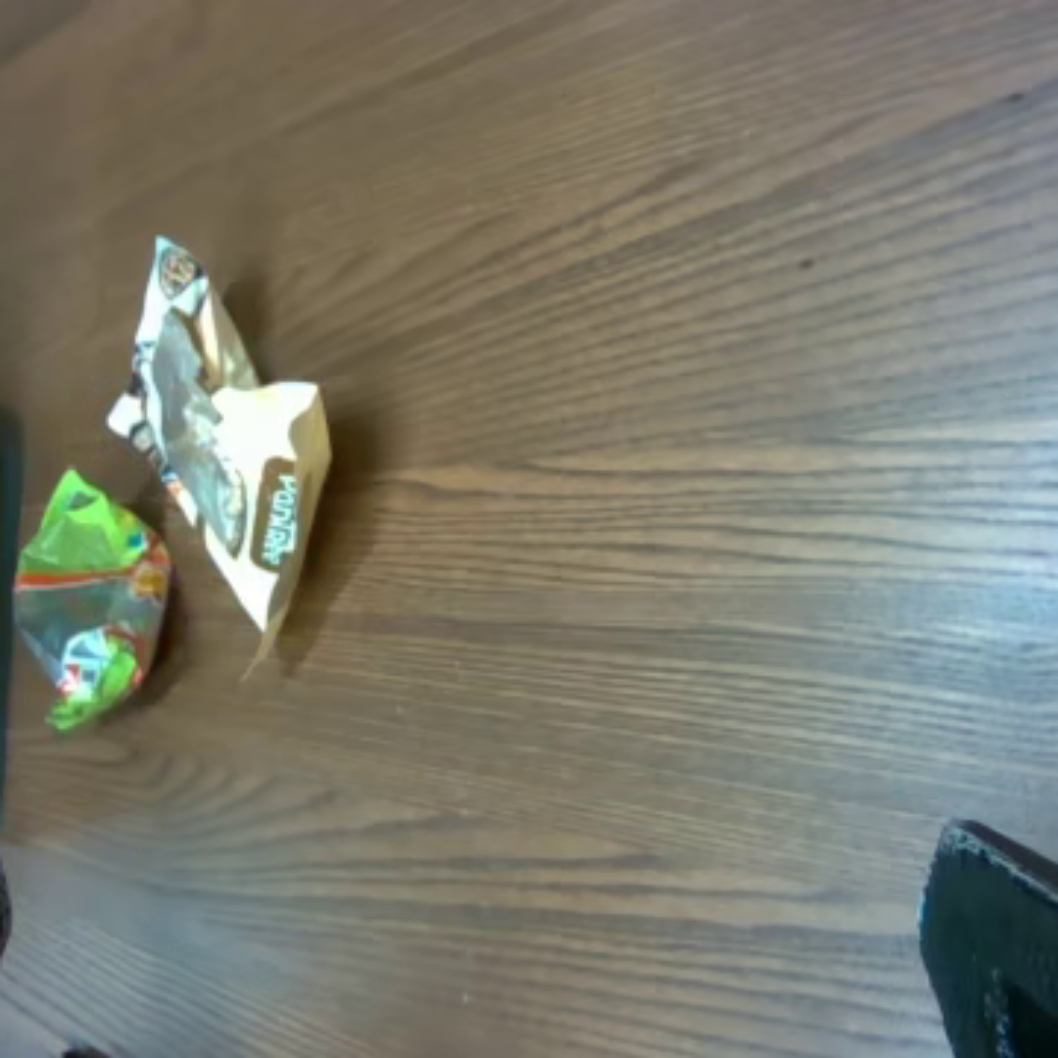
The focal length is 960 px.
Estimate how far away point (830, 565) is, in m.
0.348
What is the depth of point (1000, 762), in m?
0.309
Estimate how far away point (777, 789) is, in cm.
35.4
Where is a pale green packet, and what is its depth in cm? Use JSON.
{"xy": [92, 568], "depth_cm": 57.6}
